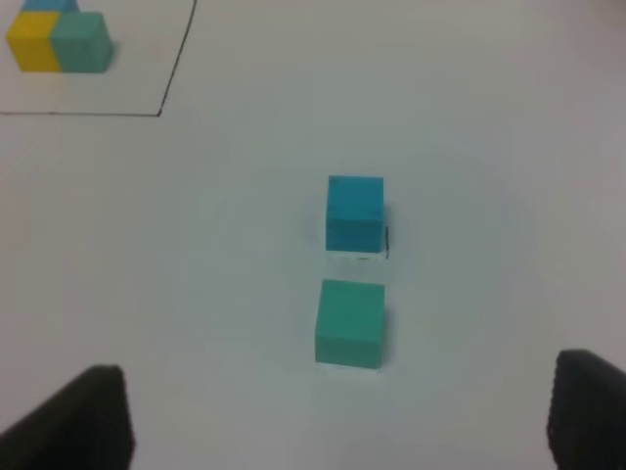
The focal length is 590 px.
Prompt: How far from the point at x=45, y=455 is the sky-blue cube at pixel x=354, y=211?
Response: 0.340 m

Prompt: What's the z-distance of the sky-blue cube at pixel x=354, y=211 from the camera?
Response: 0.416 m

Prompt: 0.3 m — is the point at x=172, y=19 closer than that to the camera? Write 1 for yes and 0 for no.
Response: 0

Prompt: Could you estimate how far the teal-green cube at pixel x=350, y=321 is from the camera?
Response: 0.367 m

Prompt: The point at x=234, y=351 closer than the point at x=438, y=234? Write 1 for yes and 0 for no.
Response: 1

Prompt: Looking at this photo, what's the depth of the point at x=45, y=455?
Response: 0.087 m

